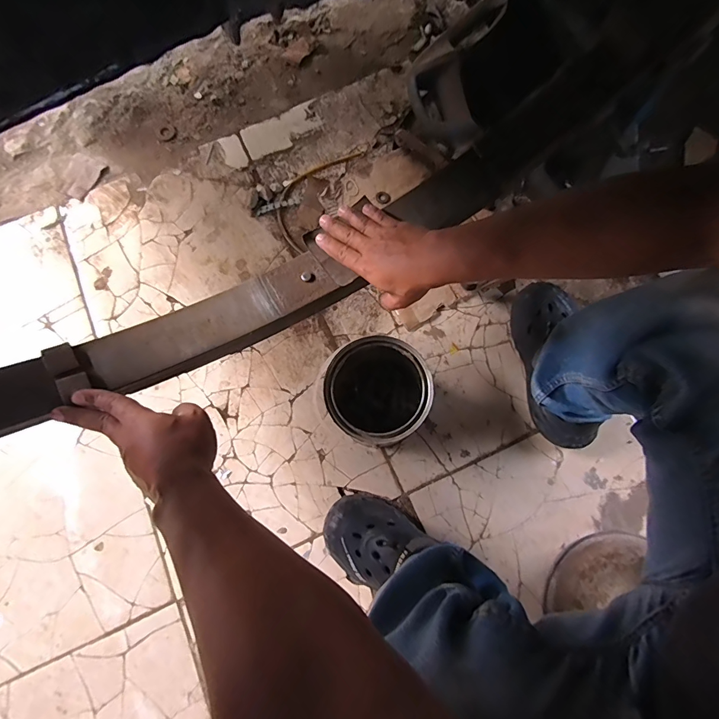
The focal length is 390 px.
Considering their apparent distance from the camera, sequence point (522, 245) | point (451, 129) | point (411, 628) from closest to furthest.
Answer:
1. point (411, 628)
2. point (522, 245)
3. point (451, 129)

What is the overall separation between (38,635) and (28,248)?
709 mm

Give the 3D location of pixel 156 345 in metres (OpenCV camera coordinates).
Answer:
(-0.224, -0.015, 0.429)

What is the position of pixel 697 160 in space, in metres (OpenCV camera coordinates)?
(0.692, -0.407, 0.796)

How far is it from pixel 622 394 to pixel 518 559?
0.344m

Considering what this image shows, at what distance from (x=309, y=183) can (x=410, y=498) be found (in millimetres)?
638

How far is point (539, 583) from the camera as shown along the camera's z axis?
0.599 m

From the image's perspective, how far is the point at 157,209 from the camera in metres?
0.803

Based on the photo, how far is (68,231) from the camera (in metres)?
0.804

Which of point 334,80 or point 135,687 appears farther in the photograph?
point 334,80

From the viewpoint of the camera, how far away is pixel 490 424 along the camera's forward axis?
674 mm

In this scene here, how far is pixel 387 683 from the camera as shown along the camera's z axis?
0.188m

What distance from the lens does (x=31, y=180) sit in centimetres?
82.7

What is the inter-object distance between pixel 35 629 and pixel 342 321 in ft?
2.358

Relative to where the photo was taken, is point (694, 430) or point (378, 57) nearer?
point (694, 430)

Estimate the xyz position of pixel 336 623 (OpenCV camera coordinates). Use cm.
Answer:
(-1.2, 13.8, 20.3)

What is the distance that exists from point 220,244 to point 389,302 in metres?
0.468

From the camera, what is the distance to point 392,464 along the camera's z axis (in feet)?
2.185

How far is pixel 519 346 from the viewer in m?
0.694

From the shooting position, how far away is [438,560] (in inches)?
17.92

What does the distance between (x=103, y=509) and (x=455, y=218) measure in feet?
2.440

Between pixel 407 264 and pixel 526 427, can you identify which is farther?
pixel 526 427

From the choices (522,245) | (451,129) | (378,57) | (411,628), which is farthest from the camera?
(378,57)
